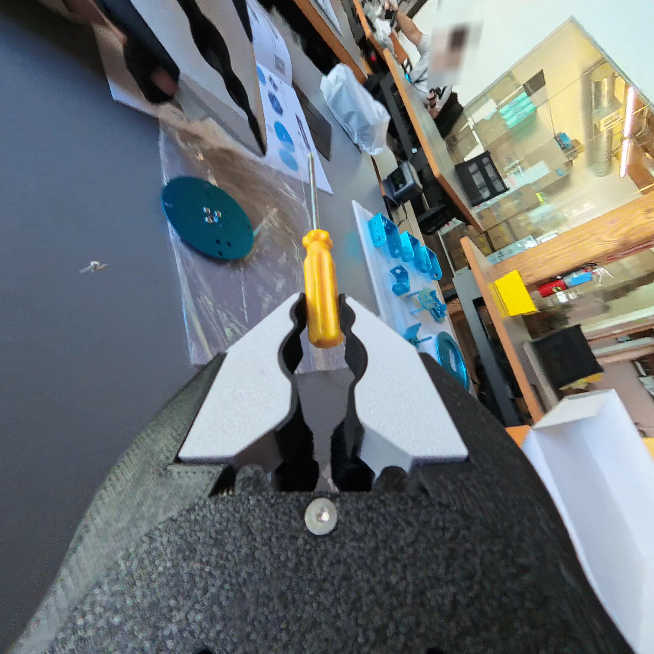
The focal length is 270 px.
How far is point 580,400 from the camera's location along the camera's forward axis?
566 mm

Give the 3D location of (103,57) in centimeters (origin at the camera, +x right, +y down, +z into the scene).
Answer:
(-18.4, -22.2, 22.6)

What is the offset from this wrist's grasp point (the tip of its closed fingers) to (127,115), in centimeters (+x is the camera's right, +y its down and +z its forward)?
(-16.0, -15.6, 7.0)

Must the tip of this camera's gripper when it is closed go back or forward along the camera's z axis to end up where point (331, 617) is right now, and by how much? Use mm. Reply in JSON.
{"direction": "back", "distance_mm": 113}

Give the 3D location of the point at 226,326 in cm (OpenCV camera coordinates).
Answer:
(-7.9, -0.1, 21.5)

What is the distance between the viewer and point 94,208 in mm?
179

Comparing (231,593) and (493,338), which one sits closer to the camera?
(231,593)

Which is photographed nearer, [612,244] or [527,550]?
[527,550]

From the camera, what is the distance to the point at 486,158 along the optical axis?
2.216 metres

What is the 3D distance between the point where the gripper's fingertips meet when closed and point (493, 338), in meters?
1.324

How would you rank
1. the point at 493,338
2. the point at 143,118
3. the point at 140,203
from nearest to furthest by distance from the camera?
the point at 140,203
the point at 143,118
the point at 493,338

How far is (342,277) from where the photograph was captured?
1.195ft

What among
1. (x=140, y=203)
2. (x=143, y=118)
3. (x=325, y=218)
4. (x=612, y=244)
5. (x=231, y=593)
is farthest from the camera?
(x=612, y=244)

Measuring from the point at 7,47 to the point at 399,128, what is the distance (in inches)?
79.86

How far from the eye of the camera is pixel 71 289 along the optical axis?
155 mm

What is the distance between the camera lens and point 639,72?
3033mm

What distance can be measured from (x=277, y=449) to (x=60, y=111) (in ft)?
0.888

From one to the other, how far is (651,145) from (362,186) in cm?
462.8

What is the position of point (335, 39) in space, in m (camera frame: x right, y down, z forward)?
(0.027, -0.907, 0.865)

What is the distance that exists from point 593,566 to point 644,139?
4.789 meters

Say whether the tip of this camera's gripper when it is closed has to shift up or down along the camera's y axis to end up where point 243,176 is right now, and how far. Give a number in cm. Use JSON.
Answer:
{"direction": "up", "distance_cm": 14.8}

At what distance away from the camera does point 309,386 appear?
25.4cm

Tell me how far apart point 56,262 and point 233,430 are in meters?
0.166

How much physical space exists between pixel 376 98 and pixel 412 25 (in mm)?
1069

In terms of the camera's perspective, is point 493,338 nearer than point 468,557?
No

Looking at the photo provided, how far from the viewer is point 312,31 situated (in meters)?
0.876

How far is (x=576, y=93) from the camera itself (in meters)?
3.513
